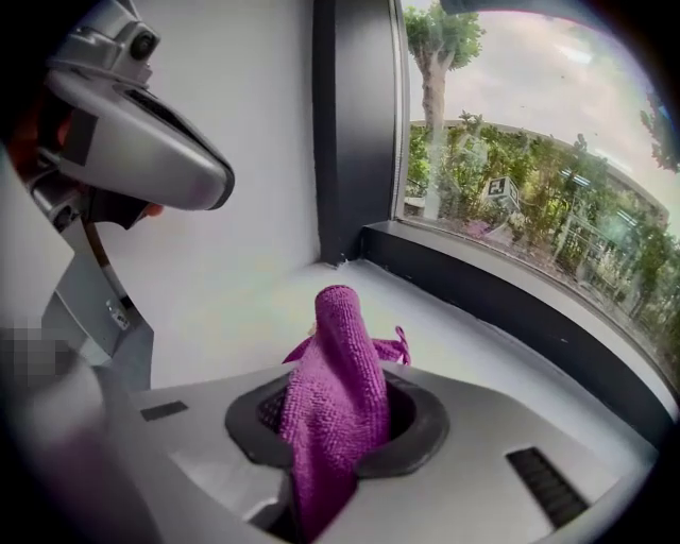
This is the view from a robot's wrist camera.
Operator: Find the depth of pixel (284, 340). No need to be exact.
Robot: 13 centimeters or so.
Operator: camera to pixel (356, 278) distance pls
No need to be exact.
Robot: Looks like 20 centimeters.
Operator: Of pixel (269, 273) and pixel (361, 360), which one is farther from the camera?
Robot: Pixel (269, 273) is deeper.
